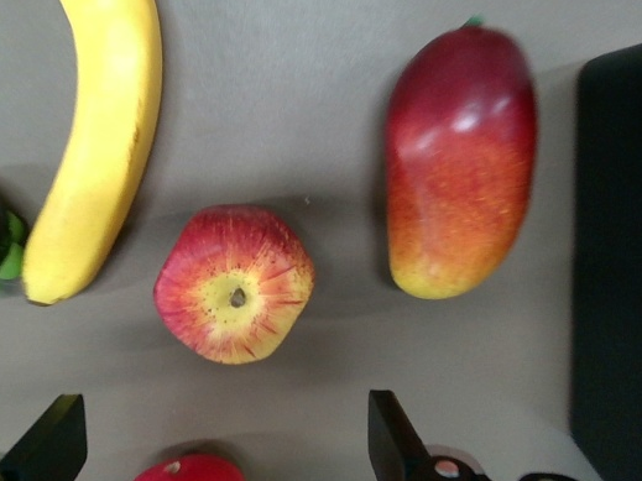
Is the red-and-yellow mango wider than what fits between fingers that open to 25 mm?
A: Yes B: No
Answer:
A
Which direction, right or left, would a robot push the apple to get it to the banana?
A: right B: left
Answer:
B
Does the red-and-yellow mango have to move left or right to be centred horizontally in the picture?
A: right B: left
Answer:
B
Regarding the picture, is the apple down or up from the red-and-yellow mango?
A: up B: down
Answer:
B
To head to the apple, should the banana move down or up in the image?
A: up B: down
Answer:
B
